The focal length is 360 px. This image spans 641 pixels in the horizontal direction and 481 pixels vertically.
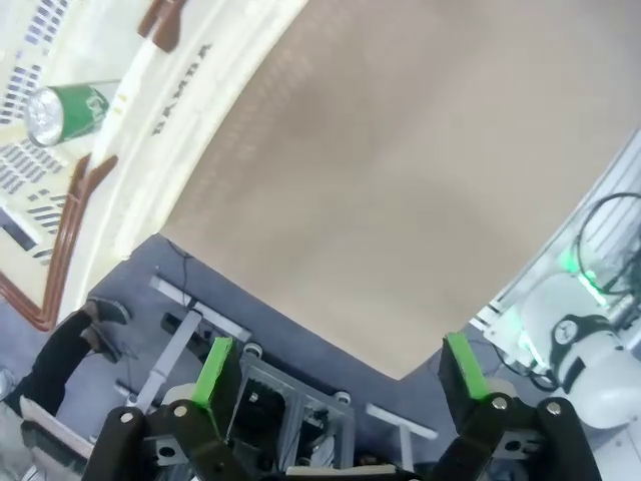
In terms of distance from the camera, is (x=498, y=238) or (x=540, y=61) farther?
(x=498, y=238)

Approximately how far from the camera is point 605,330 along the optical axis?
1.268 ft

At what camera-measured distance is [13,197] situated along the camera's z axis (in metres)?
0.266

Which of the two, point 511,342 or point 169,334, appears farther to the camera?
point 169,334

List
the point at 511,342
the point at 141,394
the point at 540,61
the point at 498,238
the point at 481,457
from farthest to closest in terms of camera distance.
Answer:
1. the point at 141,394
2. the point at 511,342
3. the point at 498,238
4. the point at 540,61
5. the point at 481,457

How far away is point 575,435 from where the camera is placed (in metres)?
0.069

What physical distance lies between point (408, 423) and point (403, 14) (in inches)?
74.25

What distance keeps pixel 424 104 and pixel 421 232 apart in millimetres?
132

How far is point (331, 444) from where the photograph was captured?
150.1 centimetres

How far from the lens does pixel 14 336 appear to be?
5.652 ft

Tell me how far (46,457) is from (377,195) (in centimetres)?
114.3

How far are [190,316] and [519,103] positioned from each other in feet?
4.729

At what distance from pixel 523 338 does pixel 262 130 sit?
1.716 ft

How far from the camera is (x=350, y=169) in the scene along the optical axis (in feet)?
1.150

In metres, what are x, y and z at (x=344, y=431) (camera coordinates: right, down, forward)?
(0.105, 0.792, 1.425)

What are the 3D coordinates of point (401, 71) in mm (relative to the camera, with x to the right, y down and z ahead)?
(75, -162, 305)

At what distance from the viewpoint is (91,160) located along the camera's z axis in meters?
0.162

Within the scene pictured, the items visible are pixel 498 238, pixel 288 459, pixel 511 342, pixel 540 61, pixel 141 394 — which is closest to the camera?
pixel 540 61

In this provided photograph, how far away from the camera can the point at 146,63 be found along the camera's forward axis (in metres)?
0.141

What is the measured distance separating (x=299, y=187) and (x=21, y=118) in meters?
0.367

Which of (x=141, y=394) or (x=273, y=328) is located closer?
(x=141, y=394)

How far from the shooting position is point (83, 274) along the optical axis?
8.97 inches

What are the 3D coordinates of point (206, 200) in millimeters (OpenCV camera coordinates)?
(-122, -49, 378)
